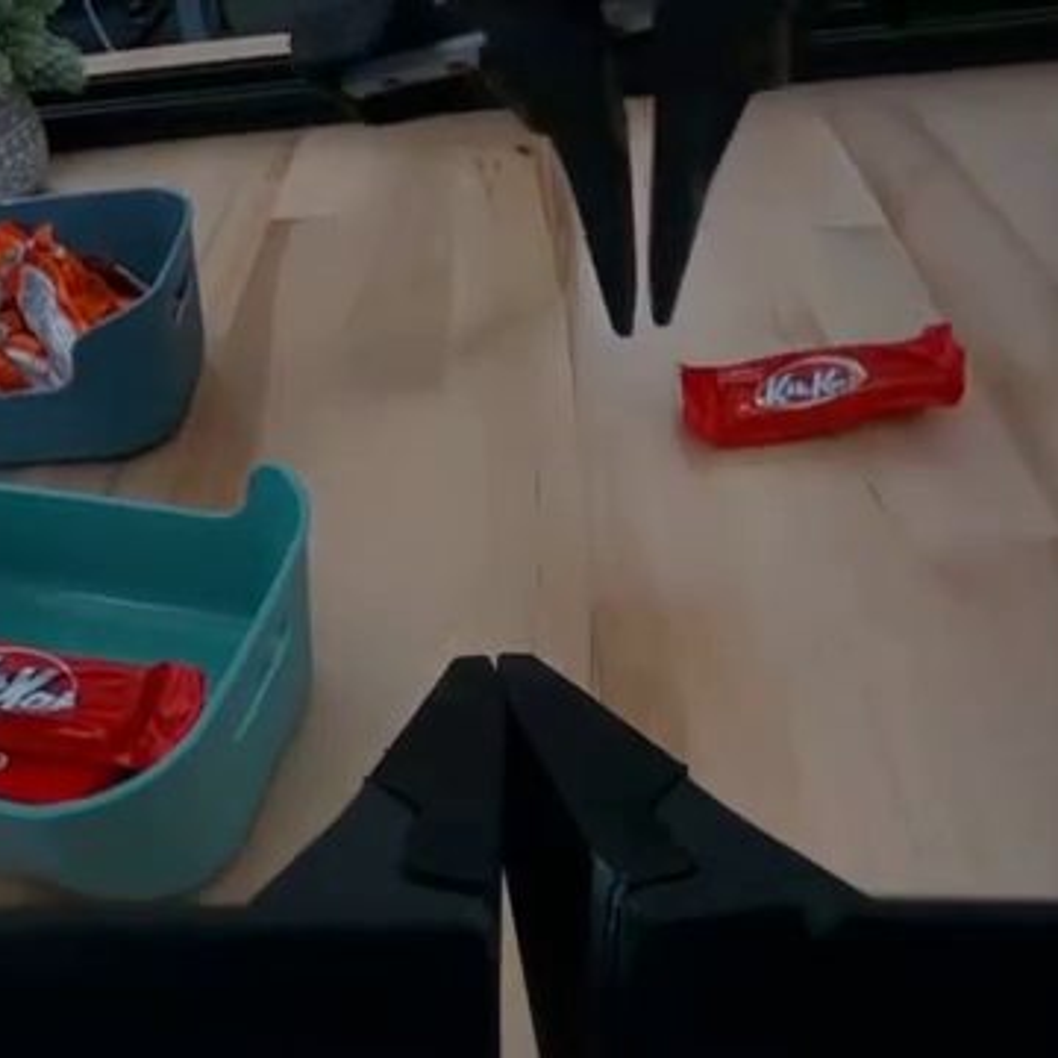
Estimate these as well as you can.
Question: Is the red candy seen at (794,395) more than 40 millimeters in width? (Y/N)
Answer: N.

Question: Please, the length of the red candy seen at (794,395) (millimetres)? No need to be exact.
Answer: About 87 millimeters.

